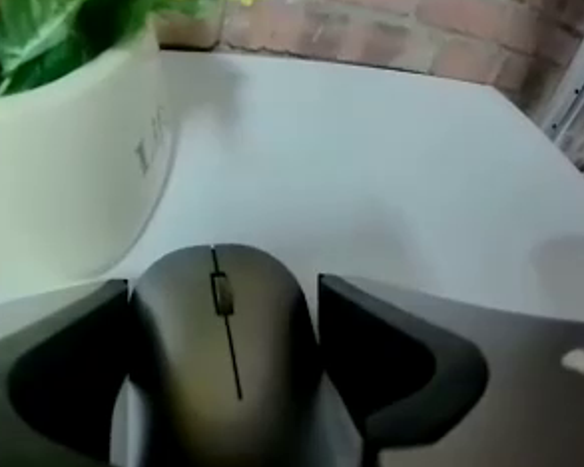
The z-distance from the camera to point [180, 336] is 8.8 centimeters.
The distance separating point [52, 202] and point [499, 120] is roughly 39.3 centimeters.
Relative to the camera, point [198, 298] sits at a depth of 9.3 centimeters.
